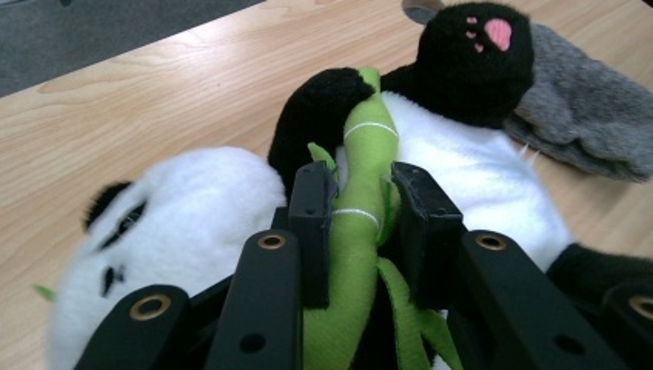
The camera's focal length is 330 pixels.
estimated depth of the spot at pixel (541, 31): 9.7 in
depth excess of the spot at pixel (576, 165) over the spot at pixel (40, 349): 3.3 in
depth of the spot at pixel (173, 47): 11.1 in
